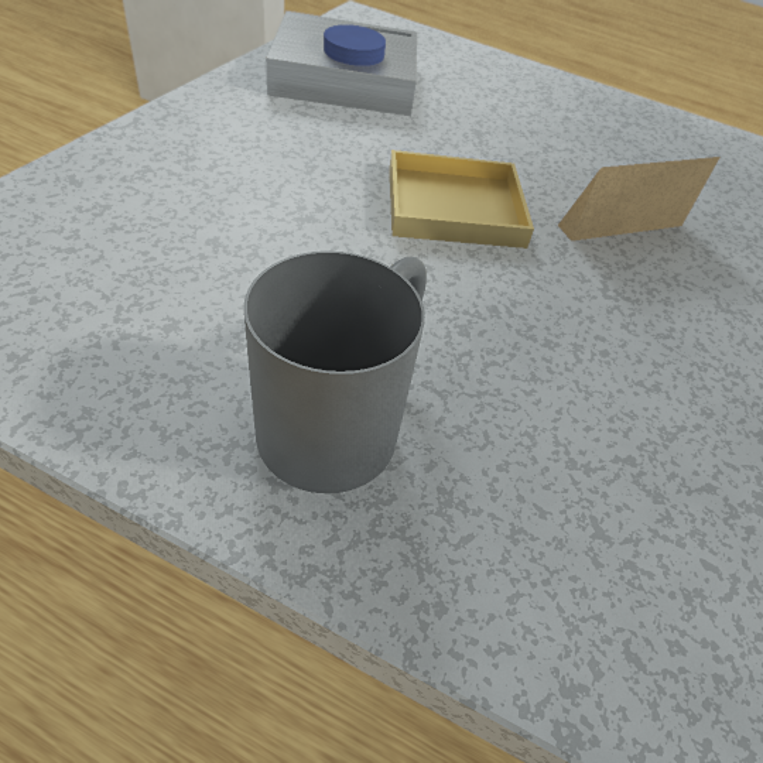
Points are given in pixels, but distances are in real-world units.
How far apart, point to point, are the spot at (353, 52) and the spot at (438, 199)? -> ~16.5 centimeters
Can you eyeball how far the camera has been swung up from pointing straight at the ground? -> ~41°
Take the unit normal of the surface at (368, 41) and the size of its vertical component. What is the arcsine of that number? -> ~90°
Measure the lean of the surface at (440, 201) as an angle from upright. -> ~90°
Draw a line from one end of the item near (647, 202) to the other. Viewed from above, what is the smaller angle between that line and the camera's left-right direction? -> ~20°
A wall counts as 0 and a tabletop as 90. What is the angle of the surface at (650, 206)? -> ~0°
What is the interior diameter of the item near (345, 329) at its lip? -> ~6.8 centimeters
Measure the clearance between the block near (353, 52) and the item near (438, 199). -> ~9.1 centimeters
